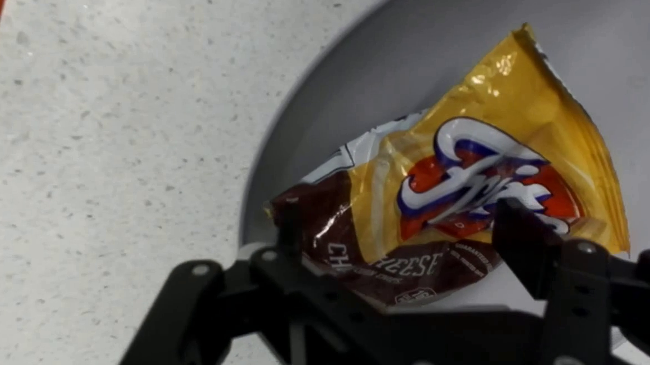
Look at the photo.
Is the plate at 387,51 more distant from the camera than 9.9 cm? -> Yes
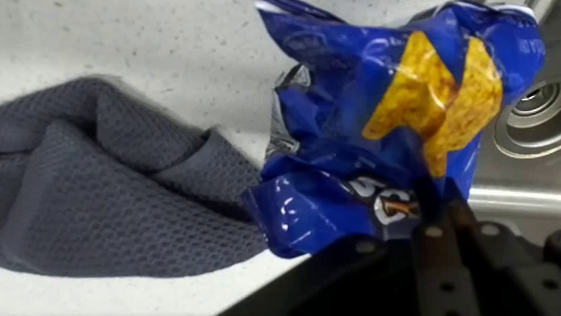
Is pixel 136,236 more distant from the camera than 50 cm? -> No
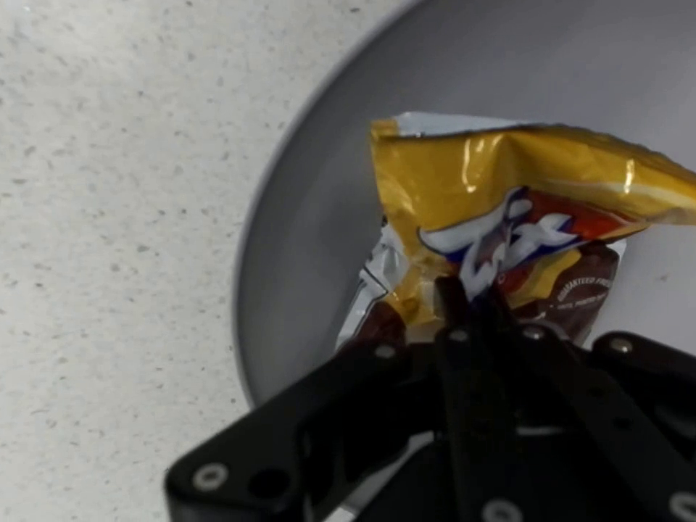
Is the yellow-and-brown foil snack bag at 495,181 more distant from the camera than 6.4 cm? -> Yes
